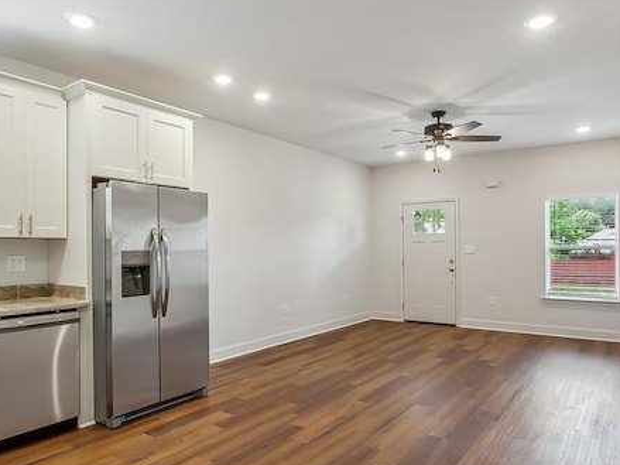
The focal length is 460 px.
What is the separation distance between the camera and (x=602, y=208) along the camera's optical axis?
6.35m

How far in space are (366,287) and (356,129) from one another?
11.1ft

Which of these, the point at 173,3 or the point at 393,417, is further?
the point at 393,417

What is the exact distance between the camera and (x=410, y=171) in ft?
26.0

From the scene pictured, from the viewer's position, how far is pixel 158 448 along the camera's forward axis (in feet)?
9.90

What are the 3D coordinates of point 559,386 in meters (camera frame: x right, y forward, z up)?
(2.35, 4.27, -1.45)

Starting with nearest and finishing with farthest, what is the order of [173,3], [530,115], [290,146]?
[173,3]
[530,115]
[290,146]

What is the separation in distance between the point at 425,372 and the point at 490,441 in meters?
1.66

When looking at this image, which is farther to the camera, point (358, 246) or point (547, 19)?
point (358, 246)

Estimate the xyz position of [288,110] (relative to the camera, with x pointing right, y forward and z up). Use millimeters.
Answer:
(-229, 4968, 1316)

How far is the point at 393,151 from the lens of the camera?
707 cm

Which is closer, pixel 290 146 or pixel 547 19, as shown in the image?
pixel 547 19

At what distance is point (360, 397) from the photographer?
398 centimetres

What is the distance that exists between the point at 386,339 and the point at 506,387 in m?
2.31

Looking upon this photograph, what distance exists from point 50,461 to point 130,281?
1.30 metres

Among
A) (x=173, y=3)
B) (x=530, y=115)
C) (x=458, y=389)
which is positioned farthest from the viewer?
(x=530, y=115)

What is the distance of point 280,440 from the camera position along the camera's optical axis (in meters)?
3.13

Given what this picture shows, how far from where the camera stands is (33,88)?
3.43m

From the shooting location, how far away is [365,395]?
13.3ft

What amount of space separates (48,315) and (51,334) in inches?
5.2

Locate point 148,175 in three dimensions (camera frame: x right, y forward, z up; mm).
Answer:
(-1373, 3894, 480)

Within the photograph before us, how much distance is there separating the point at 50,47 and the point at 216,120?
2125mm

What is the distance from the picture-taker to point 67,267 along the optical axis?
12.0ft
